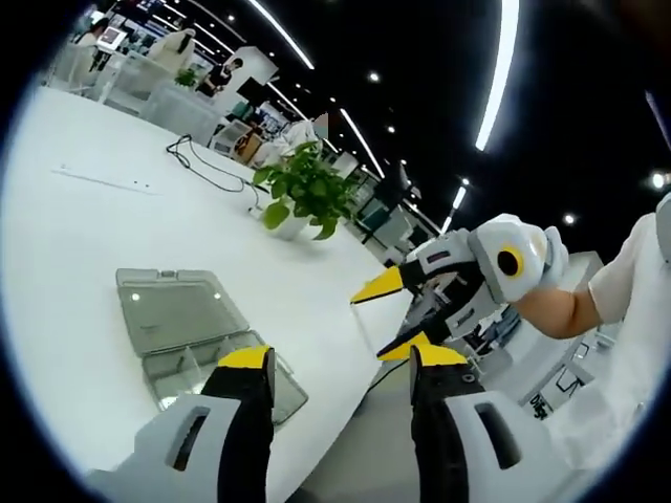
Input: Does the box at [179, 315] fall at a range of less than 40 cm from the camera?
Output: yep
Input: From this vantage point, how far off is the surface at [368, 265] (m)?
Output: about 1.379 m
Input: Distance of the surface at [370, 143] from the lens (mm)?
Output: about 5143 mm
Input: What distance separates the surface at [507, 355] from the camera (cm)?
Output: about 169.7 cm
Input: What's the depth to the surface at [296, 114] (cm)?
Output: about 509.5 cm
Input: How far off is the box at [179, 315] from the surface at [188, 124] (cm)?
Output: about 105.8 cm
